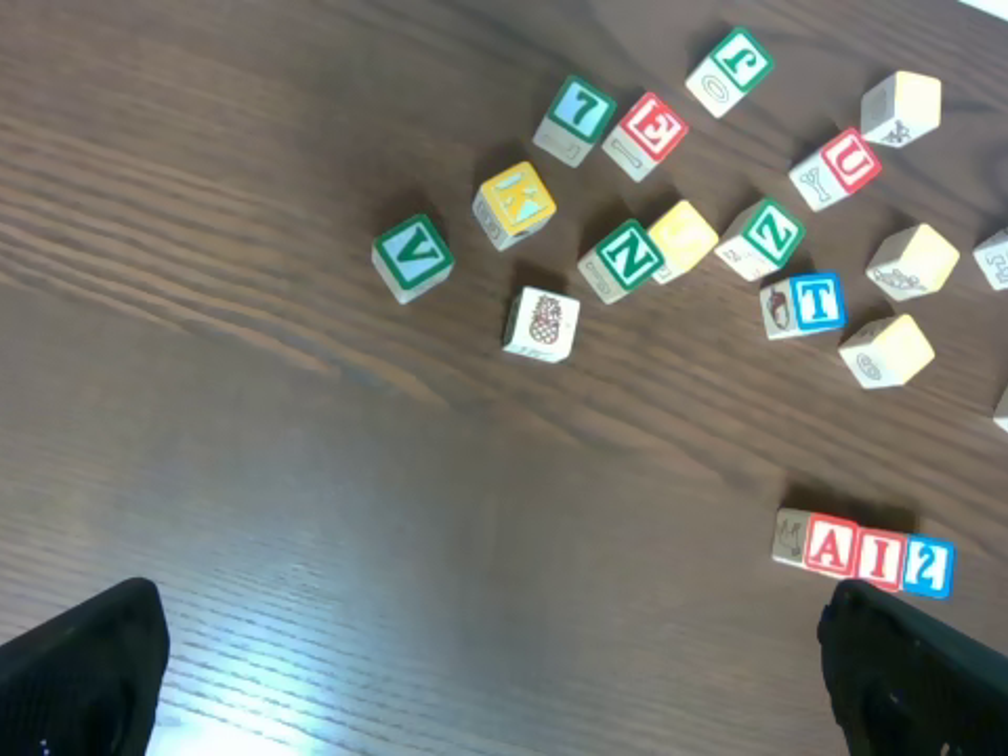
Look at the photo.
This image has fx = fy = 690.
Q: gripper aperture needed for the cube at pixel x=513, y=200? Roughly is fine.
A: 0.04 m.
